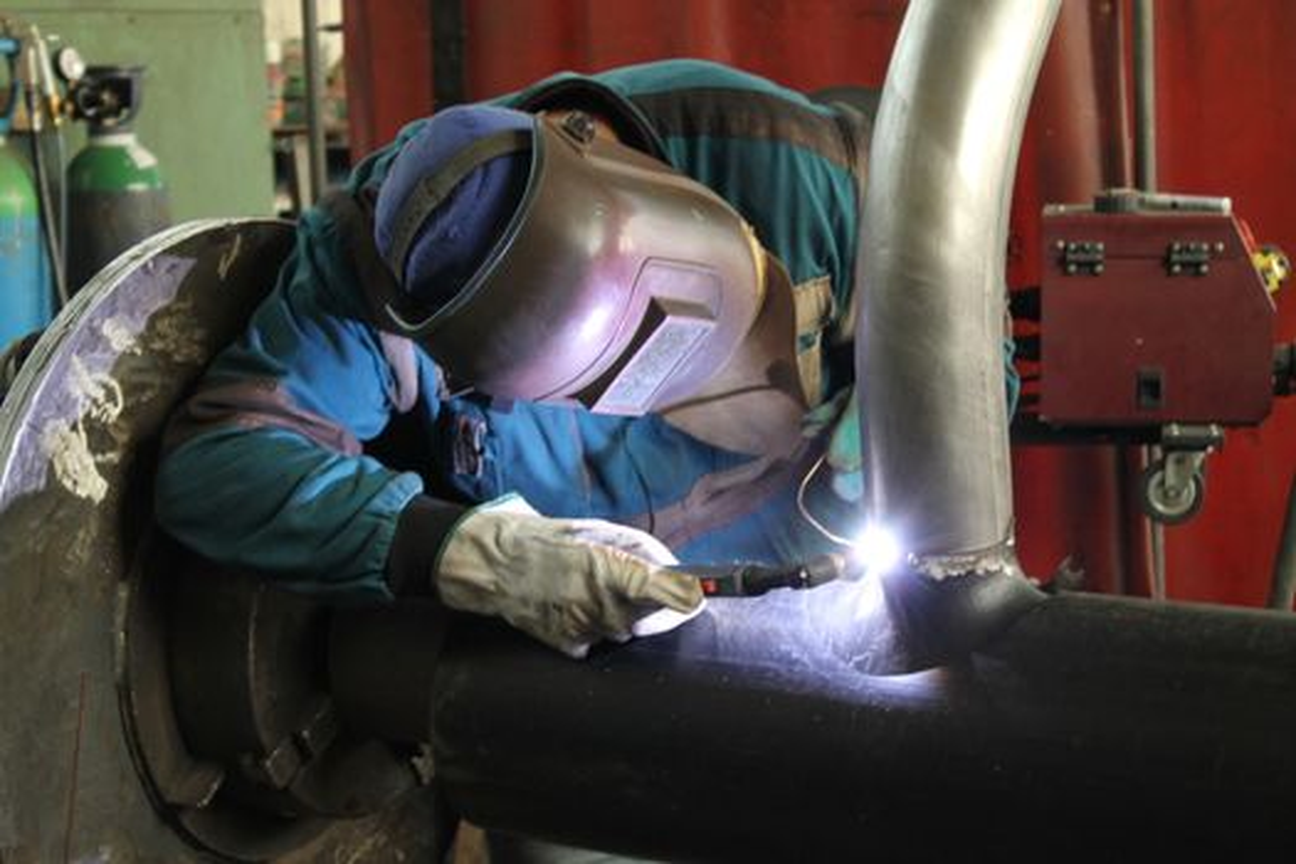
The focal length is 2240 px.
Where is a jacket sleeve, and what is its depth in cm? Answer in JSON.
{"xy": [294, 435], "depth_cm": 191.6}
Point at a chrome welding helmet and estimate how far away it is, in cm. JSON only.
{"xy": [569, 270], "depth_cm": 174.8}
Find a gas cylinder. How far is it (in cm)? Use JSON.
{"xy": [109, 176], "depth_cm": 433.8}
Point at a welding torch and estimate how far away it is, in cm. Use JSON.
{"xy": [768, 576], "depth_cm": 164.8}
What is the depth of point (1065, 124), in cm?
308.1
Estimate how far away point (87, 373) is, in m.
1.875
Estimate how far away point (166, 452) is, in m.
1.906
